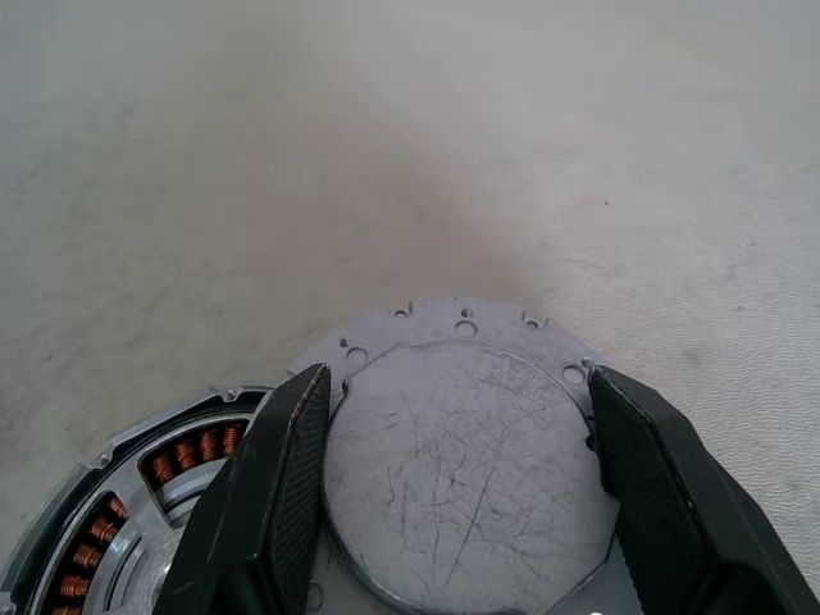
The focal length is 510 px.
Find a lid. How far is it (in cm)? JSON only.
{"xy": [456, 443], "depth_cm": 9.5}
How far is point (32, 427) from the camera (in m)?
0.134
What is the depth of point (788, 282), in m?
0.137
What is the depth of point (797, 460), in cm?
11.0
